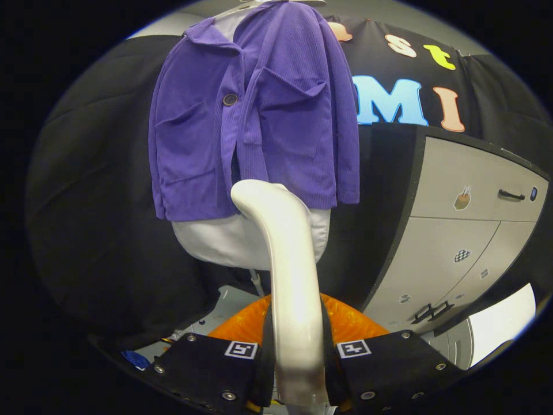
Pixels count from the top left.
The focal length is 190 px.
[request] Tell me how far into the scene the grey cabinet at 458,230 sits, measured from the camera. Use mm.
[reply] 217 mm.
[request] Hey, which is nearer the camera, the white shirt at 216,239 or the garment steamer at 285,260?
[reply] The garment steamer.
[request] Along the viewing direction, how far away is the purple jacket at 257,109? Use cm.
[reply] 22 cm.
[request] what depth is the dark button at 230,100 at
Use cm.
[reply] 22 cm.
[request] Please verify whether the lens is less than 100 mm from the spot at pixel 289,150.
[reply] No.
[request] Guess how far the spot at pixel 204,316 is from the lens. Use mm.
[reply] 1042 mm.
